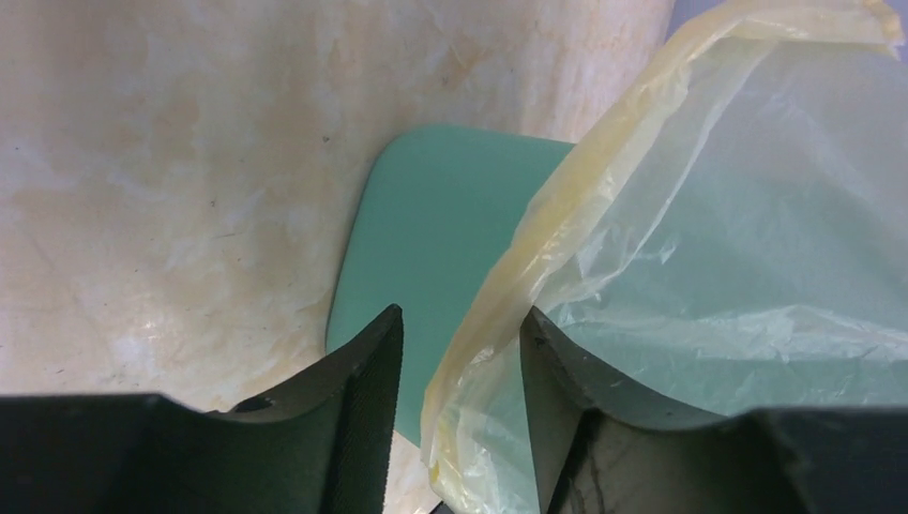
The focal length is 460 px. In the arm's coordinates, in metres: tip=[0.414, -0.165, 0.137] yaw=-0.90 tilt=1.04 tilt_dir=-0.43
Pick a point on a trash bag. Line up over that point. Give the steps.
Trash bag: at (708, 252)
Where the gripper would land: (461, 317)
Offset right in the image ≈ 0.098 m
Offset up in the image ≈ -0.001 m
Image right, in the arm's axes = (cos(yaw), sin(yaw)) = (cos(-0.90), sin(-0.90)) = (0.622, -0.783)
Image up, in the arm's axes = (-sin(yaw), cos(yaw)) = (0.783, 0.622)
Move = offset right × image right + offset up × image up = 0.098 × (0.622, -0.783) + (-0.001) × (0.783, 0.622) = (0.060, -0.077) m
Goal = tip + move = (0.414, -0.165) + (0.060, -0.077) = (0.474, -0.242) m
Distance to move = √(0.060² + (-0.077)²) = 0.098 m
Already lined up (within 0.02 m)? 0.098 ≥ 0.02, so no
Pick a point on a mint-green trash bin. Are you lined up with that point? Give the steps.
Mint-green trash bin: at (458, 177)
Where the gripper would land: (461, 317)
Offset right in the image ≈ 0.084 m
Offset up in the image ≈ 0.015 m
Image right, in the arm's axes = (cos(yaw), sin(yaw)) = (cos(-0.90), sin(-0.90)) = (0.622, -0.783)
Image up, in the arm's axes = (-sin(yaw), cos(yaw)) = (0.783, 0.622)
Move = offset right × image right + offset up × image up = 0.084 × (0.622, -0.783) + 0.015 × (0.783, 0.622) = (0.064, -0.056) m
Goal = tip + move = (0.414, -0.165) + (0.064, -0.056) = (0.478, -0.221) m
Distance to move = √(0.064² + (-0.056)²) = 0.085 m
Lined up (within 0.02 m)? 0.085 ≥ 0.02, so no
